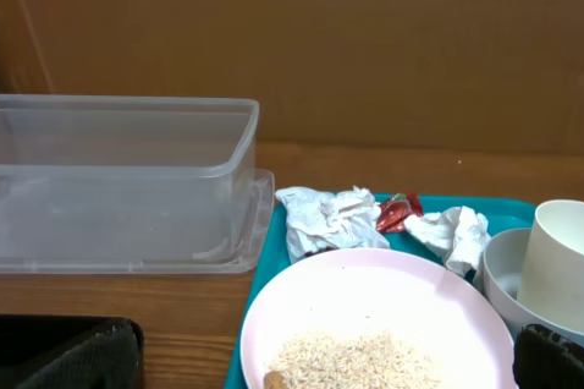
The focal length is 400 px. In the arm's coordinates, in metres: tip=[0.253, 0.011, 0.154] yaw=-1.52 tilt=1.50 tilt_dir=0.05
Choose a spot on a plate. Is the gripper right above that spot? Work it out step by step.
Plate: at (348, 291)
Where the gripper would land: below the image
Error right in the image ≈ 0.024 m
Error up in the image ≈ 0.173 m
Image right, in the arm's axes = (cos(yaw), sin(yaw)) = (cos(-1.52), sin(-1.52)) = (0.051, -0.999)
Image up, in the arm's axes = (-sin(yaw), cos(yaw)) = (0.999, 0.051)
Move = error right · image right + error up · image up = 0.024 · (0.051, -0.999) + 0.173 · (0.999, 0.051) = (0.174, -0.015) m
Goal = tip + move = (0.253, 0.011) + (0.174, -0.015) = (0.427, -0.004) m
Length of the move = √(0.174² + (-0.015)²) = 0.175 m
Lined up (within 0.02 m)? 0.175 ≥ 0.02, so no
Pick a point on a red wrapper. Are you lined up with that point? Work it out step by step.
Red wrapper: at (401, 206)
Where the gripper would land: below the image
Error right in the image ≈ 0.083 m
Error up in the image ≈ 0.286 m
Image right, in the arm's axes = (cos(yaw), sin(yaw)) = (cos(-1.52), sin(-1.52)) = (0.051, -0.999)
Image up, in the arm's axes = (-sin(yaw), cos(yaw)) = (0.999, 0.051)
Move = error right · image right + error up · image up = 0.083 · (0.051, -0.999) + 0.286 · (0.999, 0.051) = (0.290, -0.068) m
Goal = tip + move = (0.253, 0.011) + (0.290, -0.068) = (0.543, -0.057) m
Length of the move = √(0.290² + (-0.068)²) = 0.298 m
Lined up (within 0.02 m)? 0.298 ≥ 0.02, so no
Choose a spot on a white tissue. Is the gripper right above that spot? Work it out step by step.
White tissue: at (330, 222)
Where the gripper would land: below the image
Error right in the image ≈ 0.009 m
Error up in the image ≈ 0.247 m
Image right, in the arm's axes = (cos(yaw), sin(yaw)) = (cos(-1.52), sin(-1.52)) = (0.051, -0.999)
Image up, in the arm's axes = (-sin(yaw), cos(yaw)) = (0.999, 0.051)
Move = error right · image right + error up · image up = 0.009 · (0.051, -0.999) + 0.247 · (0.999, 0.051) = (0.247, 0.004) m
Goal = tip + move = (0.253, 0.011) + (0.247, 0.004) = (0.500, 0.015) m
Length of the move = √(0.247² + 0.004²) = 0.247 m
Lined up (within 0.02 m)? 0.247 ≥ 0.02, so no
